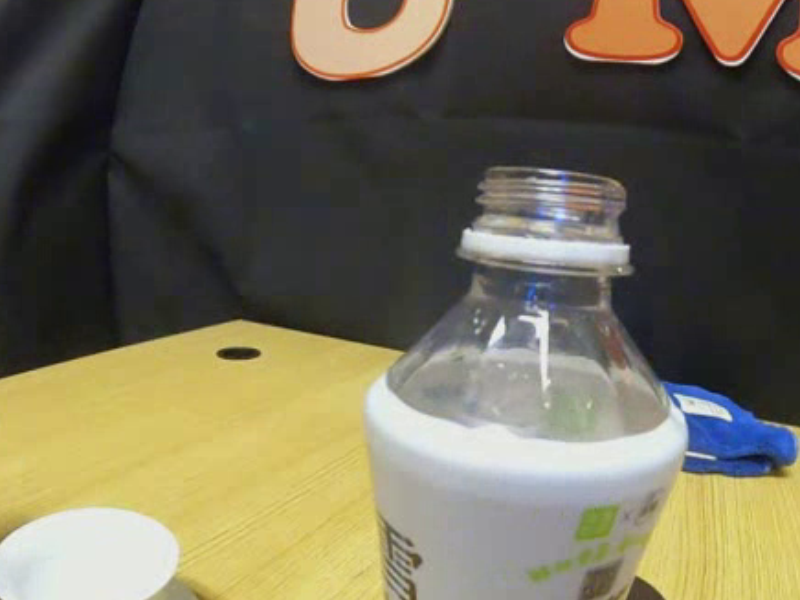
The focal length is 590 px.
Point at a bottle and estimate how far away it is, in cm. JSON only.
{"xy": [522, 421], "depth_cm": 8.8}
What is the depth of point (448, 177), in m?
0.59
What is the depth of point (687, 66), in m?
0.45
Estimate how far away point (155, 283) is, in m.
0.76
